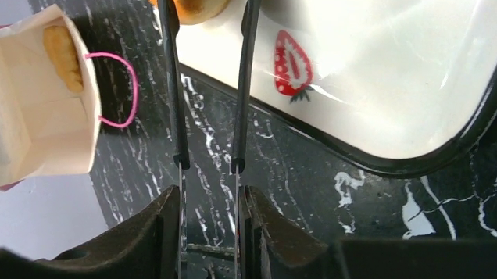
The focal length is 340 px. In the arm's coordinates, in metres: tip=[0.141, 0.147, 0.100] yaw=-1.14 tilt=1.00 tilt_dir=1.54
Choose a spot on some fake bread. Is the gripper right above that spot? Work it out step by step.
Fake bread: at (58, 43)
Spot straight below the gripper: (321, 148)
Error right in the picture ~ -0.418 m
Error up in the picture ~ 0.000 m
Picture right, in the arm's axes = (cos(yaw), sin(yaw)) = (cos(-1.14), sin(-1.14)) = (0.418, -0.909)
Picture up, in the arm's axes = (-sin(yaw), cos(yaw)) = (0.909, 0.418)
Move = error right * picture right + error up * picture up = -0.418 * (0.418, -0.909) + 0.000 * (0.909, 0.418) = (-0.175, 0.380) m
Goal = tip + move = (0.141, 0.147) + (-0.175, 0.380) = (-0.034, 0.527) m
Distance to move = sqrt((-0.175)**2 + 0.380**2) = 0.418 m
Lined up (within 0.02 m)? 0.418 >= 0.02, so no
